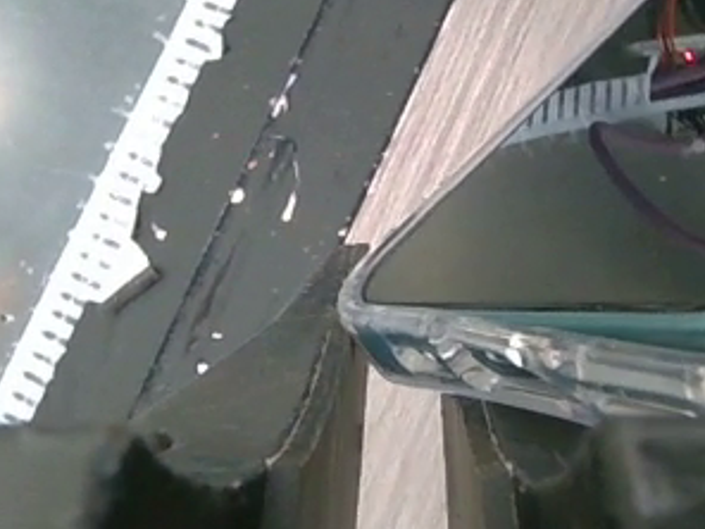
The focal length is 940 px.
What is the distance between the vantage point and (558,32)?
45.0cm

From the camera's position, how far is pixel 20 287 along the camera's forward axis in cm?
48.3

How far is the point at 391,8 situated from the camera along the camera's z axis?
1.522ft

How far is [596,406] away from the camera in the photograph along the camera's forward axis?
0.294 feet

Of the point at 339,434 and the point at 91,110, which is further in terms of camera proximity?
the point at 91,110

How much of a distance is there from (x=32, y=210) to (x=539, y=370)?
431 mm

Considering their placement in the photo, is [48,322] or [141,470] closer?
[141,470]

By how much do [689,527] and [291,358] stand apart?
2.82 inches

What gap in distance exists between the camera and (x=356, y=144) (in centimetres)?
46.1

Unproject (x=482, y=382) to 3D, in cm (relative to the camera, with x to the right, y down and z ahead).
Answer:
(1.3, 1.2, 9.5)

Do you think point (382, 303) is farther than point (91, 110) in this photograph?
No

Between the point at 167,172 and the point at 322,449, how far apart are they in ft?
1.346

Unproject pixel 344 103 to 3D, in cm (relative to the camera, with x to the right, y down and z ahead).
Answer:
(-0.4, -8.1, 46.4)

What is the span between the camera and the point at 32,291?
0.481 metres

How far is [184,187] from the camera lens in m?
0.472

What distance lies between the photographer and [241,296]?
1.525 ft

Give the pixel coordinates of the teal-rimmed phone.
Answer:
(677, 232)

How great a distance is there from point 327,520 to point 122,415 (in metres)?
0.405
